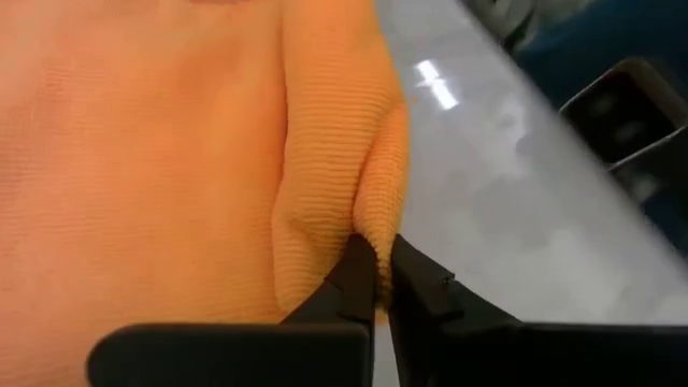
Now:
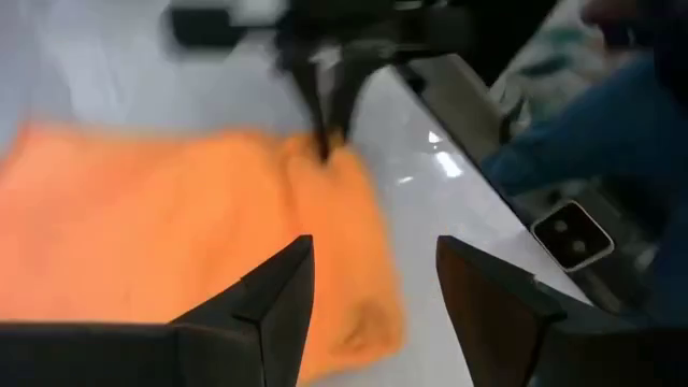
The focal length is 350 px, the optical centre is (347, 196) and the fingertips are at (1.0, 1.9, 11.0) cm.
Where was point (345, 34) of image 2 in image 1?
out of view
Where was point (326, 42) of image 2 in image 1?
out of view
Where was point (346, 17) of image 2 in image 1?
out of view
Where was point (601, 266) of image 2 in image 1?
[659, 159]
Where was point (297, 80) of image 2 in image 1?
out of view
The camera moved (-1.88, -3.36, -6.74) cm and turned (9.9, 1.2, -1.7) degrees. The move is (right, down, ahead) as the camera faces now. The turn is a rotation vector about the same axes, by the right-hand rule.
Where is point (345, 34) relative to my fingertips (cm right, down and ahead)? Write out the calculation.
Same point in image 1: out of view, so can't triangulate
Estimated depth ≈ 21.5 cm
Right of the camera = (x − centre x) × depth ÷ focal length = (345 − 347) × 21.5 ÷ 350 = -0.1 cm
Down from the camera = (y − centre y) × depth ÷ focal length = (34 − 196) × 21.5 ÷ 350 = -10.0 cm
From the fingertips = (right, down, depth) − fingertips = (-0.1, -10.0, 21.5) − (1.0, 1.9, 11.0) = (-1.1, -11.9, 10.5) cm
If I closed now, would that point be between the fingertips? no
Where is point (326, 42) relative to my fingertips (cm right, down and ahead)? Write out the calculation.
Same point in image 1: out of view, so can't triangulate
Estimated depth ≈ 21.5 cm
Right of the camera = (x − centre x) × depth ÷ focal length = (326 − 347) × 21.5 ÷ 350 = -1.3 cm
Down from the camera = (y − centre y) × depth ÷ focal length = (42 − 196) × 21.5 ÷ 350 = -9.5 cm
From the fingertips = (right, down, depth) − fingertips = (-1.3, -9.5, 21.5) − (1.0, 1.9, 11.0) = (-2.3, -11.4, 10.5) cm
If I closed now, would that point be between the fingertips? no
